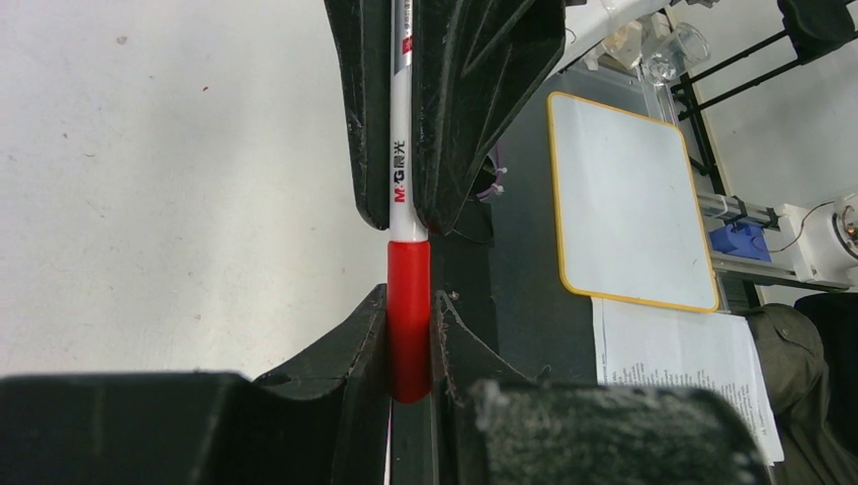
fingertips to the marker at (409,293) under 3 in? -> Yes
